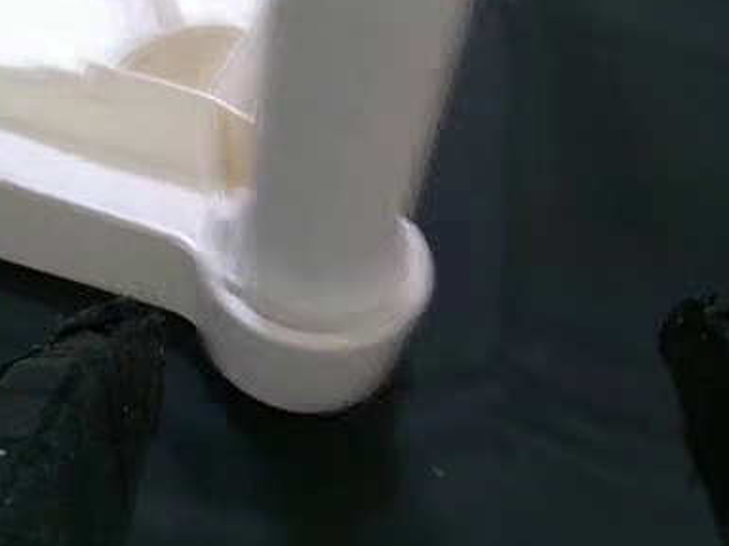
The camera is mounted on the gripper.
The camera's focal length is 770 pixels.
Q1. Depth of the spot at pixel (x=545, y=389) from the viewer, in cm? A rough figure will do.
A1. 23 cm

Q2. Estimate the real-world distance between the spot at pixel (x=297, y=507) and the spot at pixel (x=33, y=512). (in cm) A rough figure will do.
A2. 14 cm

Q3. How far does the camera sit from the spot at pixel (x=728, y=33), in cm? A rough figure will do.
A3. 38 cm

Q4. Guess how far the spot at pixel (x=94, y=324) is from the lens. (in cm) A rough figure will do.
A4. 9 cm

